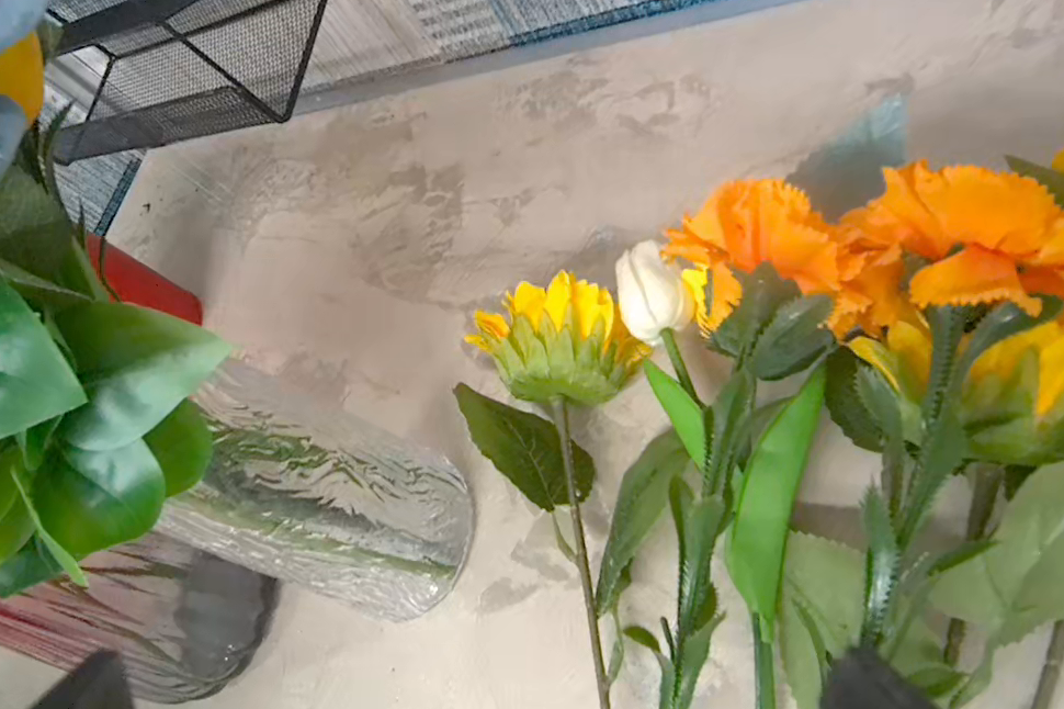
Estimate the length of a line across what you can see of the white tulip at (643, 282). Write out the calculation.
Physical size ≈ 3.9 cm
Edges: (626, 252), (670, 329)
Apparent size = √((670 − 626)² + (329 − 252)²) = 89 px
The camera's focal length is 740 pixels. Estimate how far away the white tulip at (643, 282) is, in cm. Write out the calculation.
Depth = focal length × physical size ÷ apparent size = 740 × 3.9 ÷ 89 = 32.4 cm
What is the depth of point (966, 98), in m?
0.35
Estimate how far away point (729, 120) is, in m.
0.42
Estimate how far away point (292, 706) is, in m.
0.40
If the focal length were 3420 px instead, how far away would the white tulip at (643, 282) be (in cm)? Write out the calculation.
Depth = focal length × physical size ÷ apparent size = 3420 × 3.9 ÷ 89 = 149.9 cm
